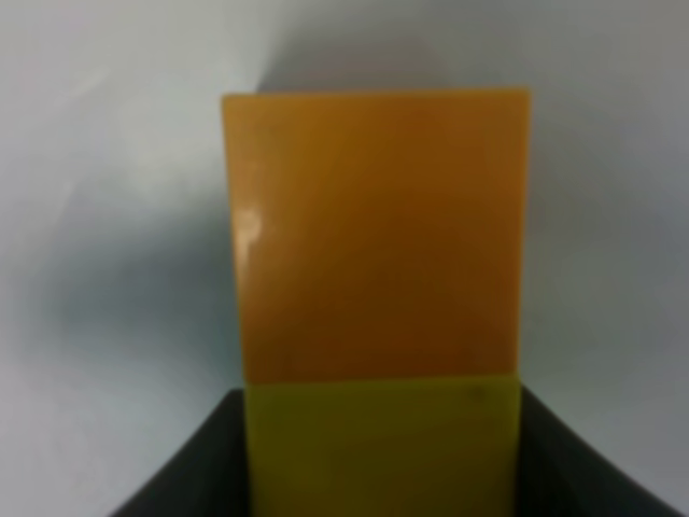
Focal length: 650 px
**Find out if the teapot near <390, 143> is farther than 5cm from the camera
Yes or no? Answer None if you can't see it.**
None

**Find an orange block and give the pixel. Answer None if you can't see it.**
<377, 231>

